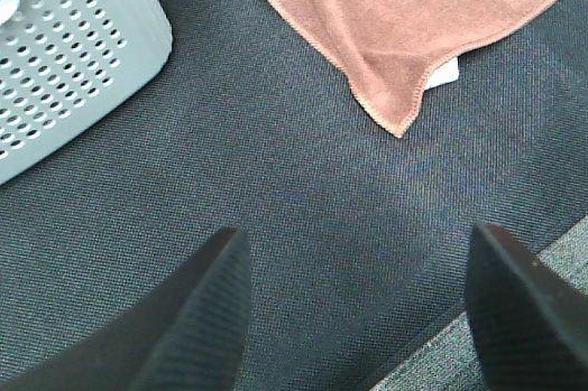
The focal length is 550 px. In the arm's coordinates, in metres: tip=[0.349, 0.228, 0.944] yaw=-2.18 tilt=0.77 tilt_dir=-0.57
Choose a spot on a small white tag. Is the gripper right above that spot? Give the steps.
Small white tag: pixel (446, 74)
Going straight down, the gripper lands at: (357, 322)
Gap right in the picture ≈ 0.058 m
Gap up in the picture ≈ 0.159 m
Picture right, in the arm's axes = (cos(yaw), sin(yaw)) = (cos(-2.18), sin(-2.18)) = (-0.572, -0.820)
Picture up, in the arm's axes = (-sin(yaw), cos(yaw)) = (0.820, -0.572)
Move = gap right · picture right + gap up · picture up = 0.058 · (-0.572, -0.820) + 0.159 · (0.820, -0.572) = (0.097, -0.139) m
New position = tip + move = (0.349, 0.228) + (0.097, -0.139) = (0.446, 0.089) m
Distance to move = √(0.097² + (-0.139)²) = 0.169 m
Lined up (within 0.02 m)? 0.169 ≥ 0.02, so no
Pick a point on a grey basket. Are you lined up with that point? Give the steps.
Grey basket: pixel (84, 40)
Going straight down, the gripper lands at: (357, 322)
Gap right in the picture ≈ -0.153 m
Gap up in the picture ≈ 0.142 m
Picture right, in the arm's axes = (cos(yaw), sin(yaw)) = (cos(-2.18), sin(-2.18)) = (-0.572, -0.820)
Picture up, in the arm's axes = (-sin(yaw), cos(yaw)) = (0.820, -0.572)
Move = gap right · picture right + gap up · picture up = -0.153 · (-0.572, -0.820) + 0.142 · (0.820, -0.572) = (0.204, 0.044) m
New position = tip + move = (0.349, 0.228) + (0.204, 0.044) = (0.553, 0.272) m
Distance to move = √(0.204² + 0.044²) = 0.209 m
Lined up (within 0.02 m)? 0.209 ≥ 0.02, so no
